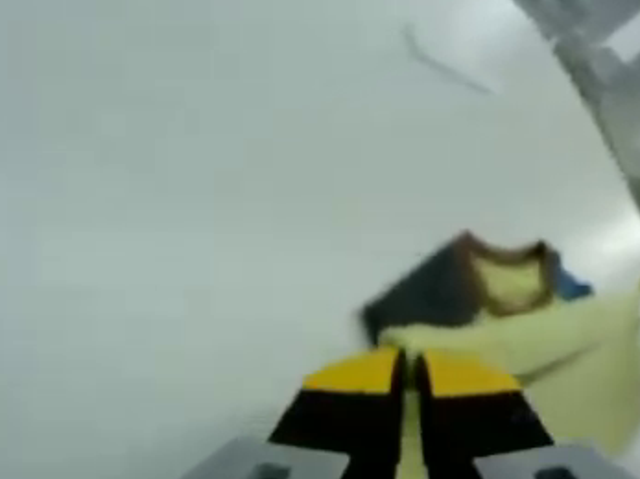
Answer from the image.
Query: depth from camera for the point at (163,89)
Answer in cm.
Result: 19.1cm
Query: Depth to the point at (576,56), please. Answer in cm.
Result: 267.7cm
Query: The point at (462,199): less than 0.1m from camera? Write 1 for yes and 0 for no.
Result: 0
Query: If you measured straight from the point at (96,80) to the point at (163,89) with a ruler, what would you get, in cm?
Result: 3.9cm
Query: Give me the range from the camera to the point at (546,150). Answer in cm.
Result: 47.6cm
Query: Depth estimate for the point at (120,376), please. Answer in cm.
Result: 13.2cm
